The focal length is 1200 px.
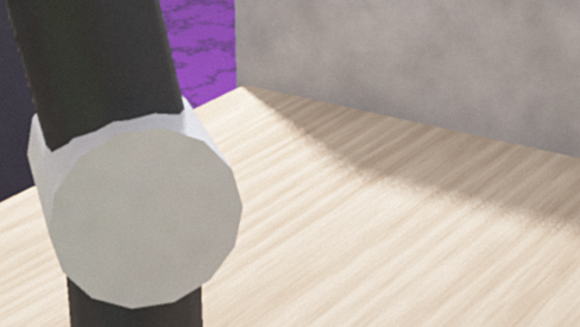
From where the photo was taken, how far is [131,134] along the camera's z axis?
0.585 meters

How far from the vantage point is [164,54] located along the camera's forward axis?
609 mm

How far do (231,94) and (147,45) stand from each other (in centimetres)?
71.9

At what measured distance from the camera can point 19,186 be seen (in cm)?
150.1

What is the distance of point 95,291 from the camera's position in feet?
2.007

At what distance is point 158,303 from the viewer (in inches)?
24.61

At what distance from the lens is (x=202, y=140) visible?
0.598 m

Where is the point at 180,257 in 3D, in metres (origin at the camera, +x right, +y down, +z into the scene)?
(-0.057, 0.048, 0.618)

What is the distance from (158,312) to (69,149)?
0.107 metres

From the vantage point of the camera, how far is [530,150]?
3.823 ft

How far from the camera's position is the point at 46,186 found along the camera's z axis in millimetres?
609

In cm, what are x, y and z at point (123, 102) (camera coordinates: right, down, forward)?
(-8.3, -3.0, 59.4)

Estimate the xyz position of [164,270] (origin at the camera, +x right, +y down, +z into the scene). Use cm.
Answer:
(-6.5, 5.5, 61.9)

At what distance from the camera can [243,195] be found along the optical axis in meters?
1.071
